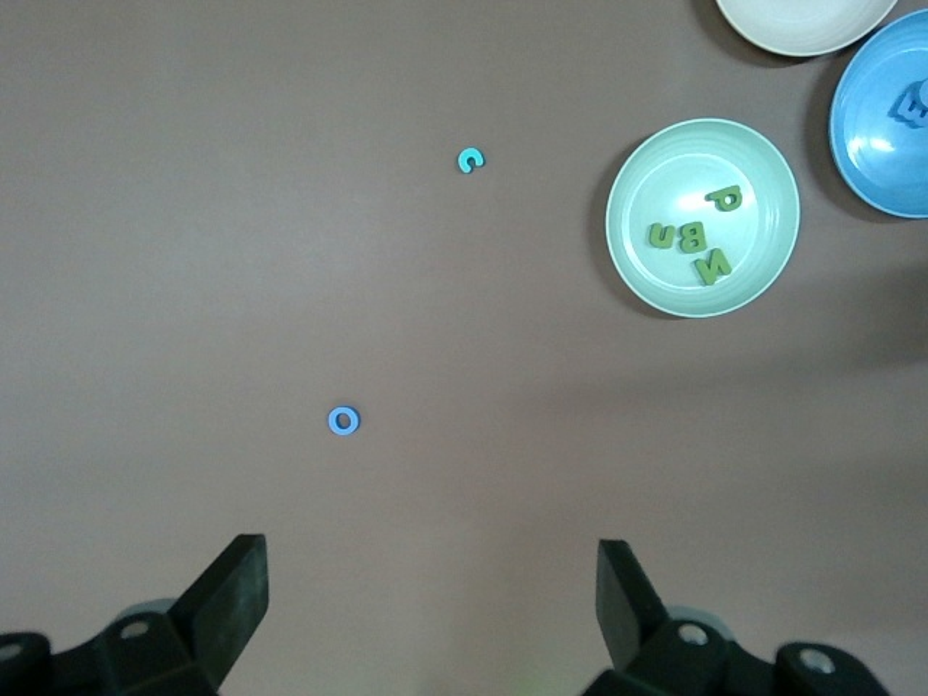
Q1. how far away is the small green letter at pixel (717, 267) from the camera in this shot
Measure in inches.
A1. about 23.2 inches

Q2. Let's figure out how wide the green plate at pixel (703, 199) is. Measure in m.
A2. about 0.196 metres

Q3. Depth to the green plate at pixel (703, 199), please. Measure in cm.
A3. about 58.3 centimetres

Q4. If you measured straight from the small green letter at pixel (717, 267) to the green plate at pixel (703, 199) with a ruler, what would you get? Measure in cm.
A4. about 7.2 centimetres

